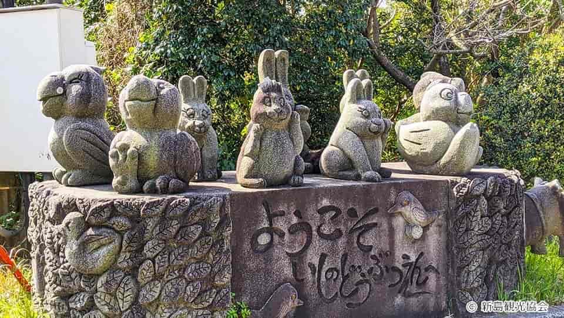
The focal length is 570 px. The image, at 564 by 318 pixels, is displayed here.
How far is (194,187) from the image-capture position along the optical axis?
446 cm

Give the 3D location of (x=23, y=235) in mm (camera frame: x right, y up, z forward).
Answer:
(-3237, -961, 7098)

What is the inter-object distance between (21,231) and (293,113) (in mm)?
4451

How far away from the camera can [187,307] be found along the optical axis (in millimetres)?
3975

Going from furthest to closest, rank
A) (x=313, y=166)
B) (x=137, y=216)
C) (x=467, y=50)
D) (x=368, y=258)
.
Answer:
(x=467, y=50)
(x=313, y=166)
(x=368, y=258)
(x=137, y=216)

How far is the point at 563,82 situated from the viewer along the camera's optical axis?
25.2 feet

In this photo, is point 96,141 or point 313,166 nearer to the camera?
point 96,141

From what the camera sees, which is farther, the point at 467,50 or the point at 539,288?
the point at 467,50

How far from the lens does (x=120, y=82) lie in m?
8.49

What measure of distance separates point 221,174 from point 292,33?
314 centimetres

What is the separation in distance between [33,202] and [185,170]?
138 centimetres

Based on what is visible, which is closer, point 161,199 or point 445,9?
point 161,199

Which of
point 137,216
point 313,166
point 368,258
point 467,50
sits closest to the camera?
point 137,216

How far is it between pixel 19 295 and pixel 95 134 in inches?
65.8

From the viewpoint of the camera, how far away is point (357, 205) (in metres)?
4.60

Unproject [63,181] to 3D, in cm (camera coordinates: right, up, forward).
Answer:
(-174, -18, 452)

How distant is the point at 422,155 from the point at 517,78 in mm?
3606

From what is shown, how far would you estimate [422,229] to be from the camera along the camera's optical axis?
15.6ft

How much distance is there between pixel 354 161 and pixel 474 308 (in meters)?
1.66

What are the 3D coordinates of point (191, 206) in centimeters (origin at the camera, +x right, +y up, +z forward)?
(-63, -33, 393)

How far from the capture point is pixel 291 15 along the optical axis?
7.83 metres

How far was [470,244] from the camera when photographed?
16.3 feet

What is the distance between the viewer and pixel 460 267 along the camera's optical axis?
4941 mm
